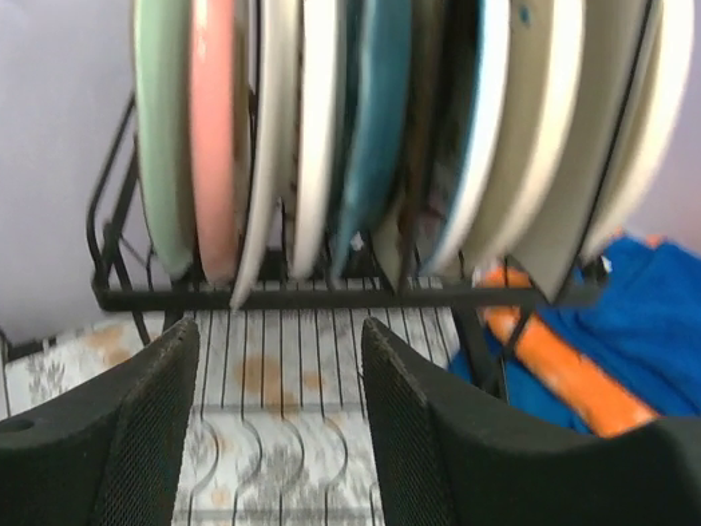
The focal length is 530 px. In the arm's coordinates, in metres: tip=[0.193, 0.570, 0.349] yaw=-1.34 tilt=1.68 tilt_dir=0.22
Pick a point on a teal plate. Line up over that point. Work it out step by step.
Teal plate: at (379, 83)
Spot straight below the gripper: below the picture
Gap right in the picture ≈ 0.040 m
Gap up in the picture ≈ 0.104 m
Picture right, in the arm's axes = (cos(yaw), sin(yaw)) = (cos(-1.34), sin(-1.34)) = (0.229, -0.973)
Picture up, in the arm's axes = (-sin(yaw), cos(yaw)) = (0.973, 0.229)
Move = gap right * picture right + gap up * picture up = 0.040 * (0.229, -0.973) + 0.104 * (0.973, 0.229) = (0.110, -0.015) m
Target = tip + move = (0.193, 0.570) + (0.110, -0.015) = (0.303, 0.555) m
Distance to move = sqrt(0.110^2 + (-0.015)^2) = 0.111 m
Already lined up (within 0.02 m)? 0.111 >= 0.02, so no
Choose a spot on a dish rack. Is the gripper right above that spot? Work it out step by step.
Dish rack: at (323, 297)
Spot straight below the gripper: below the picture
Gap right in the picture ≈ 0.018 m
Gap up in the picture ≈ 0.082 m
Picture right, in the arm's axes = (cos(yaw), sin(yaw)) = (cos(-1.34), sin(-1.34)) = (0.229, -0.973)
Picture up, in the arm's axes = (-sin(yaw), cos(yaw)) = (0.973, 0.229)
Move = gap right * picture right + gap up * picture up = 0.018 * (0.229, -0.973) + 0.082 * (0.973, 0.229) = (0.084, 0.001) m
Target = tip + move = (0.193, 0.570) + (0.084, 0.001) = (0.277, 0.571) m
Distance to move = sqrt(0.084^2 + 0.001^2) = 0.084 m
Lined up (within 0.02 m)? 0.084 >= 0.02, so no
